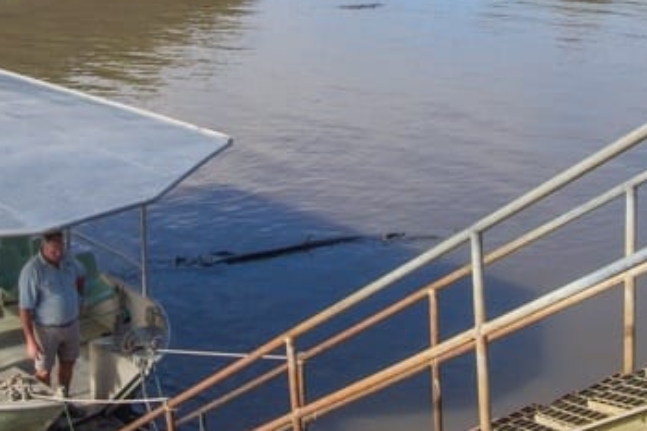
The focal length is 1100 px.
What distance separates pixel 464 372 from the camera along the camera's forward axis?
10708mm

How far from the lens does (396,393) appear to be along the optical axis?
1030 cm

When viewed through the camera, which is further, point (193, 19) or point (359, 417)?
point (193, 19)

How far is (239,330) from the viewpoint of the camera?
11.6 meters

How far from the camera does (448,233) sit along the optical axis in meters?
14.2

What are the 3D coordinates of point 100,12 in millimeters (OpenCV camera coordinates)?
(-6541, -5959, 31567)

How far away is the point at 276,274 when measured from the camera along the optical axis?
42.6ft

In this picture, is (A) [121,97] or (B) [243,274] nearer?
(B) [243,274]

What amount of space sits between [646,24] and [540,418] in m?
26.1

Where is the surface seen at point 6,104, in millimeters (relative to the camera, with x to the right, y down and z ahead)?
(-3221, -1118, 10915)

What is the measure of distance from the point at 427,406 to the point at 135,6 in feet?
82.0

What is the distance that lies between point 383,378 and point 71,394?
383 cm

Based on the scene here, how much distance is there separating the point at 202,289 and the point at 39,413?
179 inches

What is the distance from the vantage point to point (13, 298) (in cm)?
1011

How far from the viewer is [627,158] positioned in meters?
17.6

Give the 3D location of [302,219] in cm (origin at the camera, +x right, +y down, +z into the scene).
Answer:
(-29, 4, 1473)

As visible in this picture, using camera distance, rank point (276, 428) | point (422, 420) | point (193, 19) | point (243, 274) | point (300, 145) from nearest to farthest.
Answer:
point (276, 428) → point (422, 420) → point (243, 274) → point (300, 145) → point (193, 19)

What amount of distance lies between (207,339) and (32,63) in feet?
48.2

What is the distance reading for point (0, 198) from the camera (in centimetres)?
822

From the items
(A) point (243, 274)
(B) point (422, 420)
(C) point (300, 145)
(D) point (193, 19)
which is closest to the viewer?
(B) point (422, 420)

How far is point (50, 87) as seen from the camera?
12219 millimetres

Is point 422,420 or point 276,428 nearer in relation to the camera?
point 276,428

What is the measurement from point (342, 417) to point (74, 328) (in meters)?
2.65
